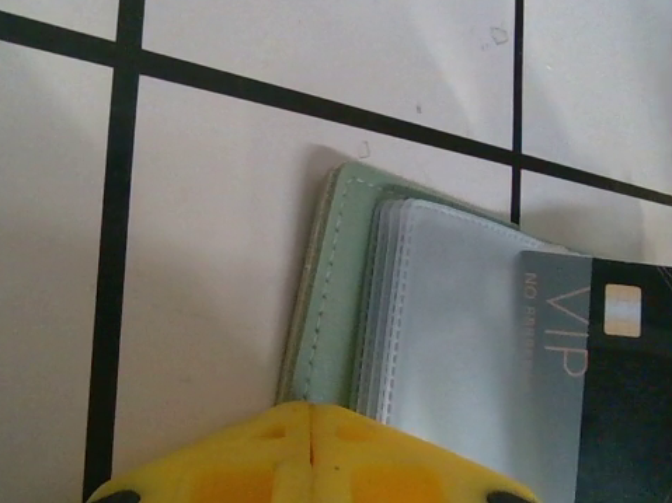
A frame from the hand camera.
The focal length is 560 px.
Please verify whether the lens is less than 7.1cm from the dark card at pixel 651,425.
no

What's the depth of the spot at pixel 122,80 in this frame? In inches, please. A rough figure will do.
Roughly 3in.

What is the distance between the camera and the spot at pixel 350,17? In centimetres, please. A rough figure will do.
It's roughly 11cm from the lens.

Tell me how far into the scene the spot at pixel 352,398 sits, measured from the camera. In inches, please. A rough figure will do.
Roughly 4in from the viewpoint.

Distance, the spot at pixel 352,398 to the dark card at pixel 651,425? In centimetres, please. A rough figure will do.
~7cm

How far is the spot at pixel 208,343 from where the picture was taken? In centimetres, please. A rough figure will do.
Maybe 9cm.

